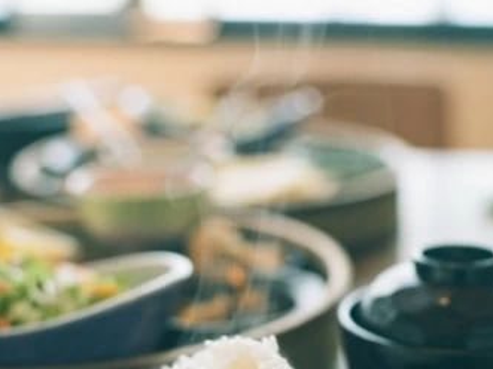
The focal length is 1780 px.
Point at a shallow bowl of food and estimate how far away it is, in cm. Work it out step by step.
Position in the image: (142, 197)
Opposite edges: (76, 207), (209, 186)
Size in pixels = sqrt((209 - 76)^2 + (207 - 186)^2) = 135 px
True size ≈ 7.6 cm
Depth = focal length * true size / size in pixels = 1780 * 7.6 / 135 = 100.2 cm
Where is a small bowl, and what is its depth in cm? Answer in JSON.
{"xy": [457, 359], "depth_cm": 73.7}
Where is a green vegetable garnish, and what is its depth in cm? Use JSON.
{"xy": [26, 295], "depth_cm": 81.3}
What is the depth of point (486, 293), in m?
0.756
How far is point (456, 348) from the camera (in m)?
0.743
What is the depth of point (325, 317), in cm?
83.1
